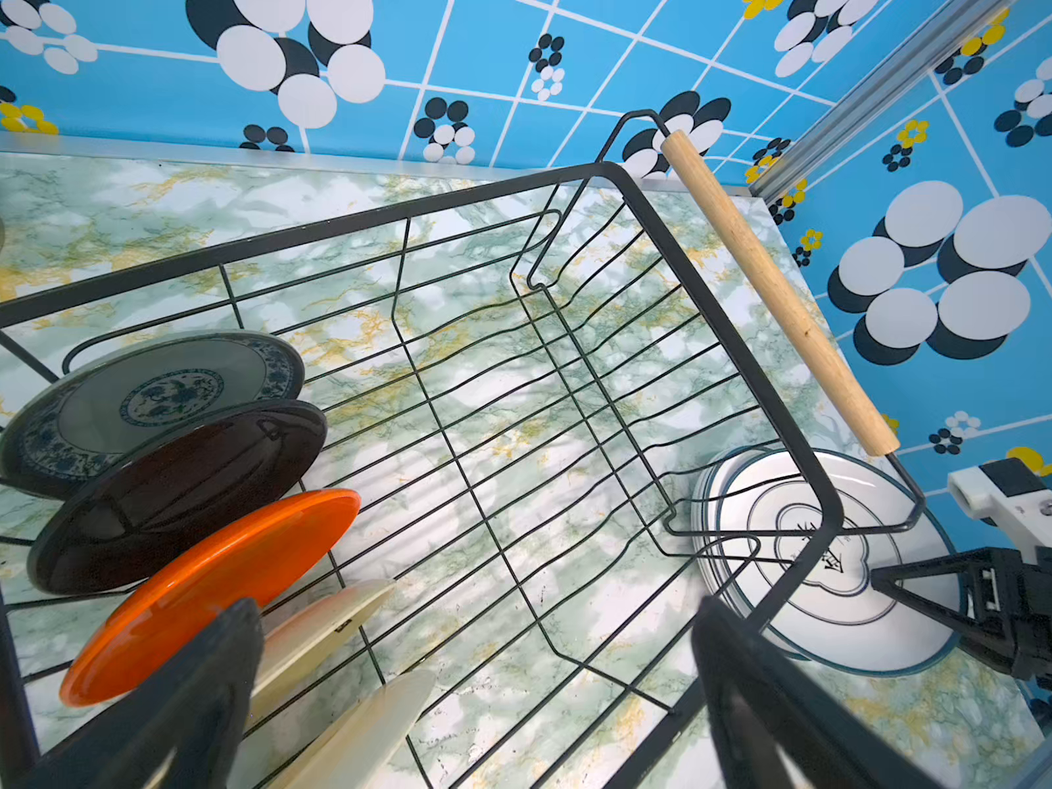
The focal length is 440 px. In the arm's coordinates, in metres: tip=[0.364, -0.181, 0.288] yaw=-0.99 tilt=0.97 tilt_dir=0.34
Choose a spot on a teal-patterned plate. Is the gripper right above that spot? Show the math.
Teal-patterned plate: pixel (150, 403)
Spot straight below the gripper: (352, 608)
Offset right in the image ~ -0.136 m
Offset up in the image ~ 0.103 m
Image right, in the arm's axes = (cos(yaw), sin(yaw)) = (cos(-0.99), sin(-0.99)) = (0.549, -0.836)
Image up, in the arm's axes = (-sin(yaw), cos(yaw)) = (0.836, 0.549)
Move = offset right * image right + offset up * image up = -0.136 * (0.549, -0.836) + 0.103 * (0.836, 0.549) = (0.011, 0.170) m
Goal = tip + move = (0.364, -0.181) + (0.011, 0.170) = (0.375, -0.011) m
Length of the move = sqrt(0.011**2 + 0.170**2) = 0.170 m
Lined up (within 0.02 m)? 0.170 >= 0.02, so no
